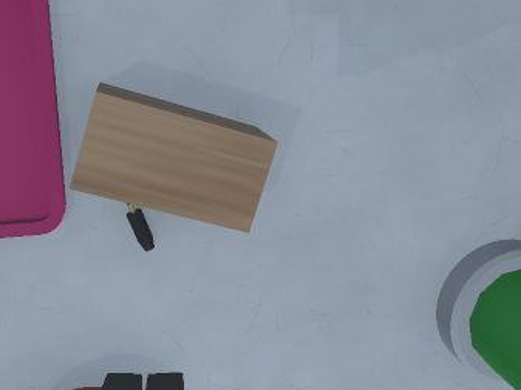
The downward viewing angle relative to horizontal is 69°.
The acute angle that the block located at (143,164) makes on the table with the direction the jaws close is 17°.
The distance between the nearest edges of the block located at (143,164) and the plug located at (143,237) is 0.5 centimeters.
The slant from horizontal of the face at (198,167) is 0°.
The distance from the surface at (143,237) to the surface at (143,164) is 6.4 centimeters.
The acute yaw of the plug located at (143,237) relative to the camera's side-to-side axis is 70°.
